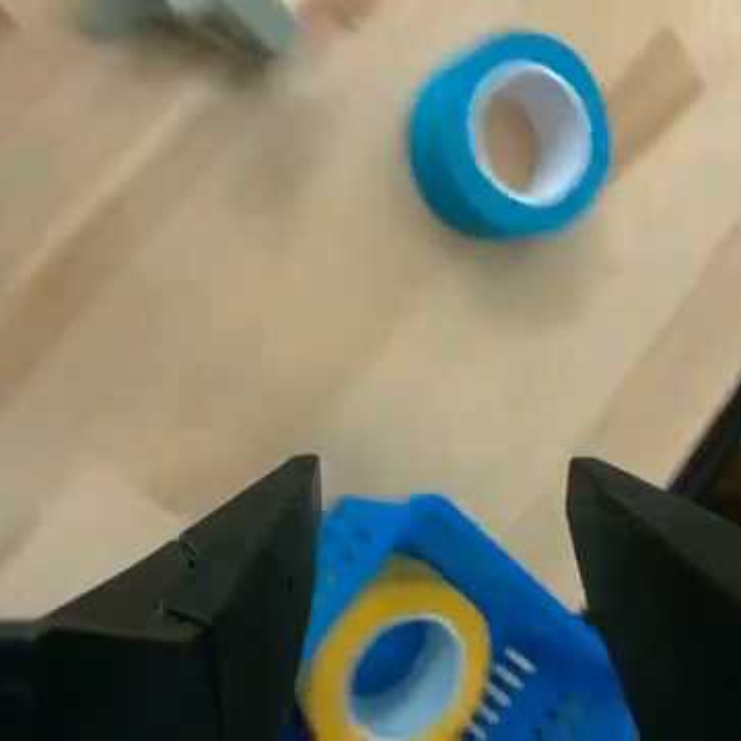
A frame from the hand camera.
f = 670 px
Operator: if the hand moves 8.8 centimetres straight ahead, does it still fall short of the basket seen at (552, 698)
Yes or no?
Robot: No
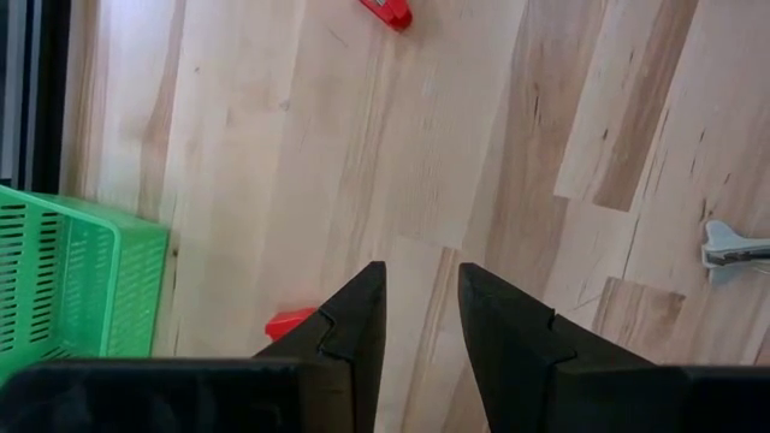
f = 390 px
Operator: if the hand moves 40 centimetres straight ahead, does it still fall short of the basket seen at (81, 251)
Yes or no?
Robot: No
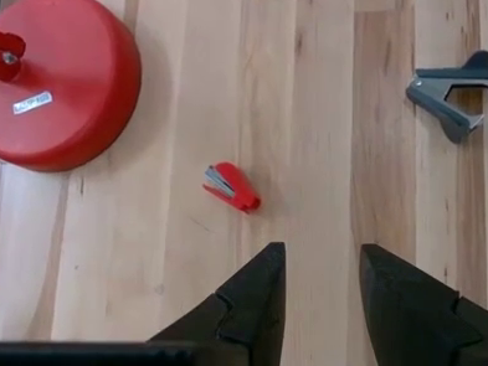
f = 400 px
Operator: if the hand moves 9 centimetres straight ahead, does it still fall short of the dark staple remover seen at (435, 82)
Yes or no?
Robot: Yes
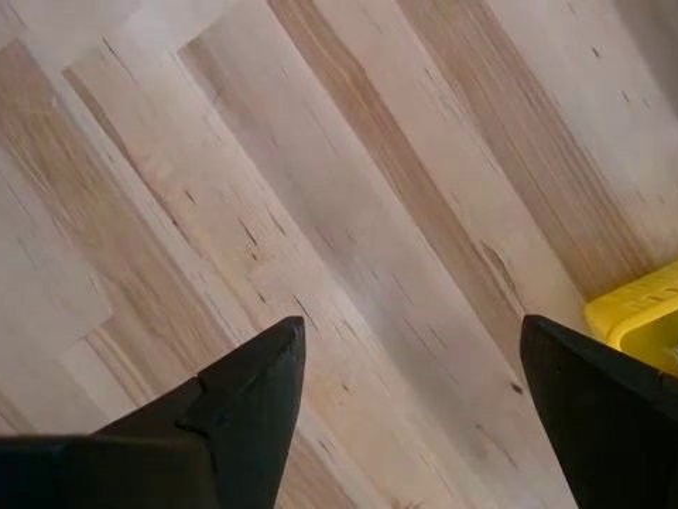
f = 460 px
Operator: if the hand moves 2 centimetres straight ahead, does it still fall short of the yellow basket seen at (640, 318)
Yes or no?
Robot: Yes
